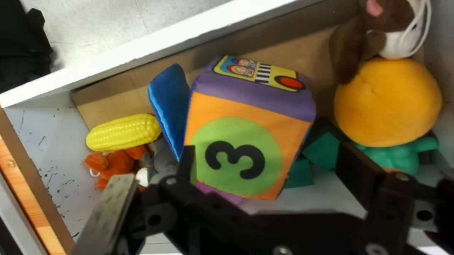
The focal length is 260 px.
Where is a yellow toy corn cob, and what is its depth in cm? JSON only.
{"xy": [122, 132], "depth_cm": 25.9}
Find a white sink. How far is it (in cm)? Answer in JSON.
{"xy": [149, 50], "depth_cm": 17.7}
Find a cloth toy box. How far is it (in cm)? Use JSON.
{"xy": [244, 138], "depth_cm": 17.0}
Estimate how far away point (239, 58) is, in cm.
22.4
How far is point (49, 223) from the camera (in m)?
0.243
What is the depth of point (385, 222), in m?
0.080
